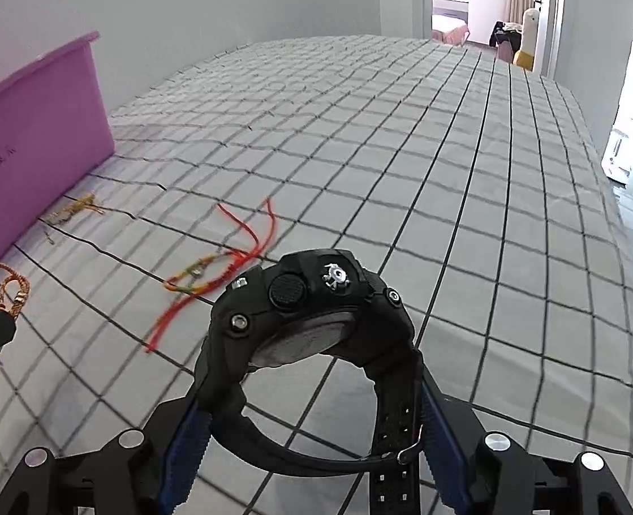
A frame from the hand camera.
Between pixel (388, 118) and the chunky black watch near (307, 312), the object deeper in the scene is pixel (388, 118).
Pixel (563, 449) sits 128 millimeters from the camera.
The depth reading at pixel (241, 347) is 87 millimeters.
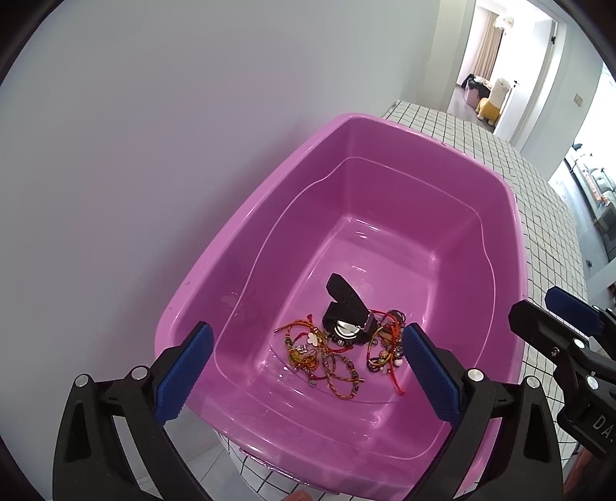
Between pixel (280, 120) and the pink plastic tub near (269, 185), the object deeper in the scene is pixel (280, 120).
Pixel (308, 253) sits 332 millimeters from the camera.
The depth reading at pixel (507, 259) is 172 millimeters.
